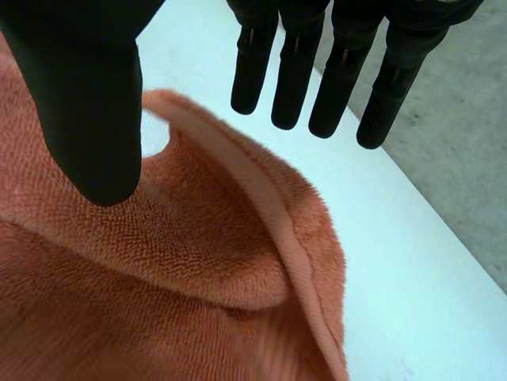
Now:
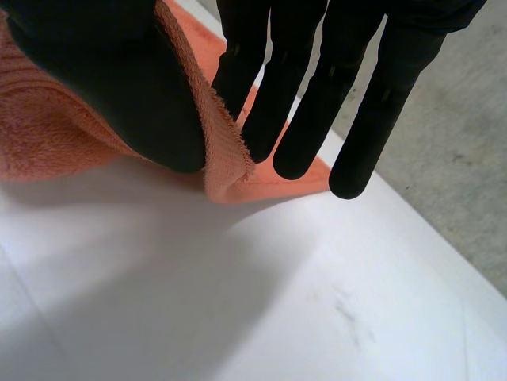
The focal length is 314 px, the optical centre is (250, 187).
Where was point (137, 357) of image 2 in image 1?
out of view
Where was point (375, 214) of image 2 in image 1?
[430, 262]
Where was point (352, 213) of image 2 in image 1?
[410, 266]
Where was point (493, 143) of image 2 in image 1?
out of view
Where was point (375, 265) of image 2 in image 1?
[432, 327]
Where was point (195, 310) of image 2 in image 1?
out of view
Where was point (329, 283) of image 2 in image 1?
[396, 359]
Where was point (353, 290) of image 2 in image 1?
[415, 362]
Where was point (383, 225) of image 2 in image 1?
[437, 275]
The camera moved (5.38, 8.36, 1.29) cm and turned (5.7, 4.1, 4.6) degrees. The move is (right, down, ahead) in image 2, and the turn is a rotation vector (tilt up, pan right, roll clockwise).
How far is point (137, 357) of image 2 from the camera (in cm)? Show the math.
Match in image 1: out of view, so can't triangulate
Estimated depth ≈ 12.6 cm
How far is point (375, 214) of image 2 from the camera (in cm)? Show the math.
Match in image 1: (430, 262)
Lens distortion: small
Corrected for the turn = (430, 262) rotated by (-5.7, -4.1, -4.6) degrees = (412, 278)
Disparity in y = 278 − 214 = 64 px
Pixels from centre = 278 − 187 = 91 px
Depth = (focal length × move down − pixels from centre × move ahead) ÷ disparity = (314 × 8.36 − 91 × 1.29) ÷ 64 = (2625.04 − 117.39) ÷ 64 = 2507.65 ÷ 64 = 39.2 cm
